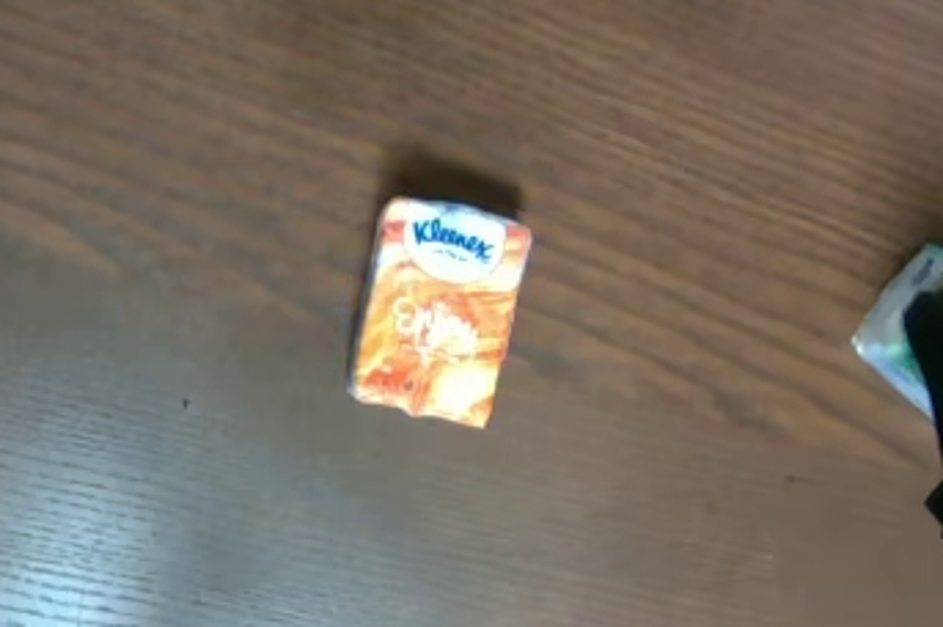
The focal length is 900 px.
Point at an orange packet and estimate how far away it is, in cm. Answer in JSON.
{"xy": [455, 251], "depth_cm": 31.1}
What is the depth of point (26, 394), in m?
0.32
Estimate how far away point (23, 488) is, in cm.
32.7
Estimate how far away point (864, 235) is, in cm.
37.5
